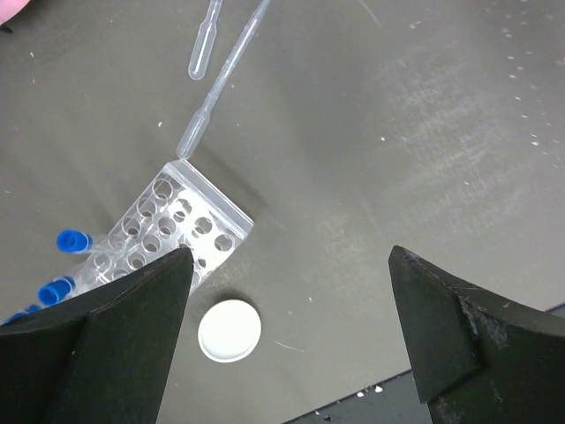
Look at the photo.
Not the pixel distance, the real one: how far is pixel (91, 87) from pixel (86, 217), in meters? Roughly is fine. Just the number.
0.10

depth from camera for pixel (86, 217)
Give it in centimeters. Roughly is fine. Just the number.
28

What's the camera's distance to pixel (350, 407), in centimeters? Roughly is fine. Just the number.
31

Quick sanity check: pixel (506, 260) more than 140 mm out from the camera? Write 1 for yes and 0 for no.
1

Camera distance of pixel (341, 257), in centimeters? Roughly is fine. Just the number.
28

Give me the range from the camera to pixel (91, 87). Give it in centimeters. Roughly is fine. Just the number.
26

